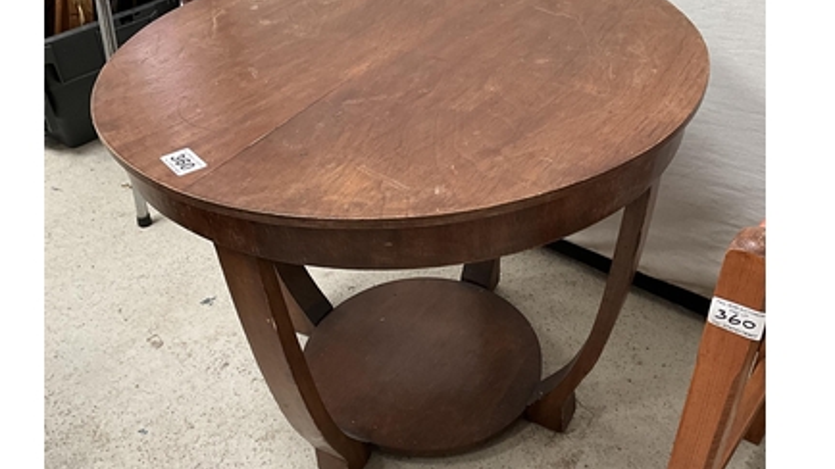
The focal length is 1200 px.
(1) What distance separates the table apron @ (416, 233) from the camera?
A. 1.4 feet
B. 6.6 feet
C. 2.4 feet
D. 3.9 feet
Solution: D
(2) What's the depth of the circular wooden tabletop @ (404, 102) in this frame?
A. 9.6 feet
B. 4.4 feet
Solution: B
